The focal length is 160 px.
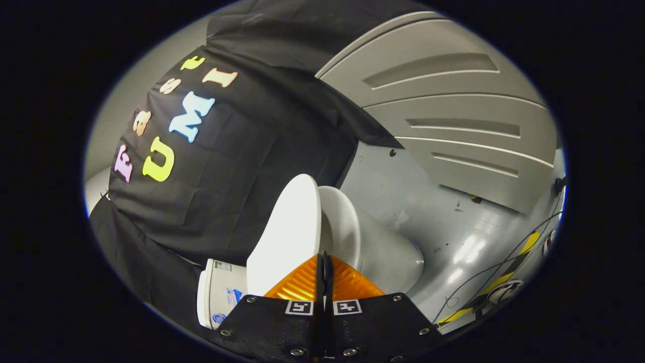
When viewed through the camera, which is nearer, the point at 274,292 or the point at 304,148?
the point at 274,292

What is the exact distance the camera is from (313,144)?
1.08 metres

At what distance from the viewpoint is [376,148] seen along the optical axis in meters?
0.97

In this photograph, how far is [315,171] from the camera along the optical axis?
3.672ft

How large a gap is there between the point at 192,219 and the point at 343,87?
121.9cm

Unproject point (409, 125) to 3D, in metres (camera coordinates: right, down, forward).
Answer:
(0.152, -0.132, 0.259)

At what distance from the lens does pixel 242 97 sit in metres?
0.84

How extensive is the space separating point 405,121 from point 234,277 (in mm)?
638

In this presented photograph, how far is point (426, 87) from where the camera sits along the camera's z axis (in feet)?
0.44

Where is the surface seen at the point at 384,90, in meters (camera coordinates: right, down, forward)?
(0.084, -0.165, 0.193)

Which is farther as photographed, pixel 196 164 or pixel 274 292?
pixel 196 164

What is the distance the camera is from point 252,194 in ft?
3.27

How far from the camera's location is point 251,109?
885 mm

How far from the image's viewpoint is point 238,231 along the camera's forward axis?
987mm

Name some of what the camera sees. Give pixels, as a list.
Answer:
- raised toilet lid (289,232)

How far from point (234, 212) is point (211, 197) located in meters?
0.19

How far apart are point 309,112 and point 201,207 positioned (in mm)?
1058

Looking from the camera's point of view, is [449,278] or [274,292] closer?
[274,292]
